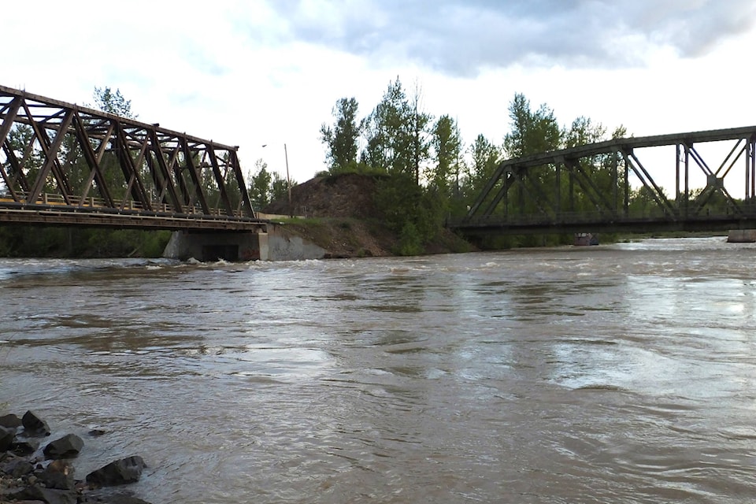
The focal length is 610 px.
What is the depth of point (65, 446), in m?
4.938
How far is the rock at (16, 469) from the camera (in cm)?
455.9
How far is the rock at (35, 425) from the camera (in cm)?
555.9
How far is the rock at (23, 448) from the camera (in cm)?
503.5
